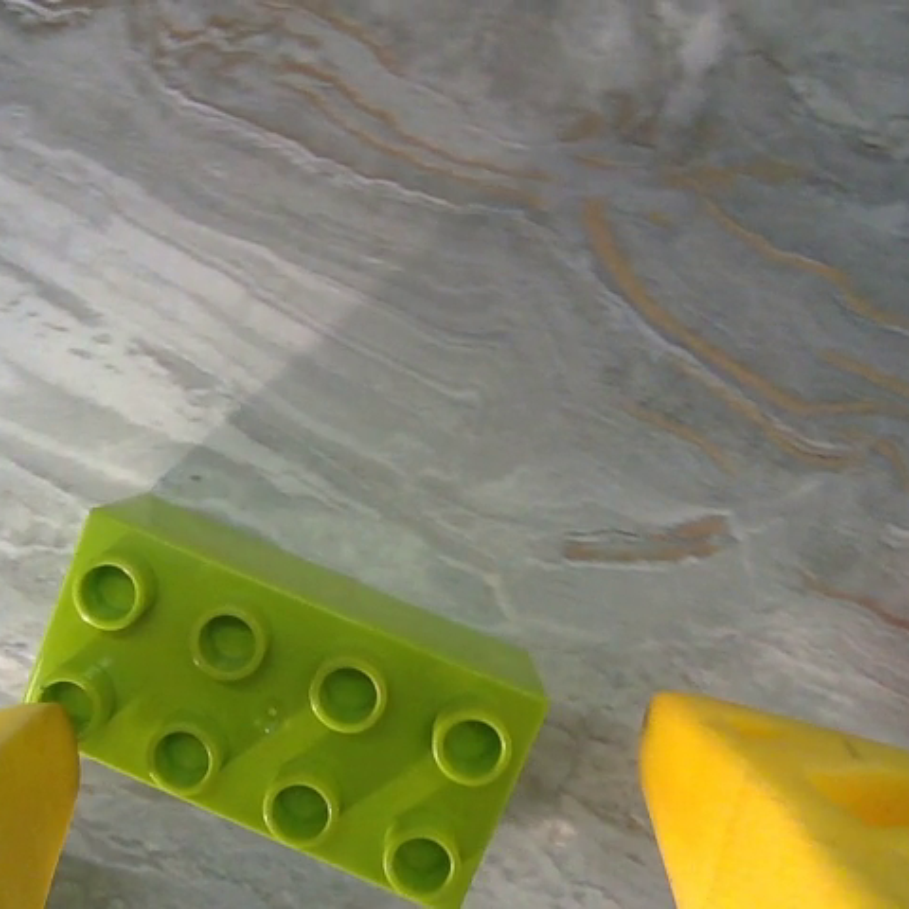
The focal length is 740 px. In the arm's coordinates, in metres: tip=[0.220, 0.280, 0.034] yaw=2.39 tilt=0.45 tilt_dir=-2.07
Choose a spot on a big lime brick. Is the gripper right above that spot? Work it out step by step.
Big lime brick: pixel (290, 730)
Spot straight below the gripper: (357, 735)
Error right in the image: about -0.008 m
Error up in the image: about 0.000 m
Image right, in the arm's axes = (cos(yaw), sin(yaw)) = (cos(2.39), sin(2.39)) = (-0.731, 0.683)
Image up, in the arm's axes = (-sin(yaw), cos(yaw)) = (-0.683, -0.731)
Move = error right * image right + error up * image up = -0.008 * (-0.731, 0.683) + 0.000 * (-0.683, -0.731) = (0.006, -0.005) m
Goal = tip + move = (0.220, 0.280) + (0.006, -0.005) = (0.226, 0.275) m
Length of the move = sqrt(0.006^2 + (-0.005)^2) = 0.008 m
Lined up (within 0.02 m)? 0.008 < 0.02, so yes
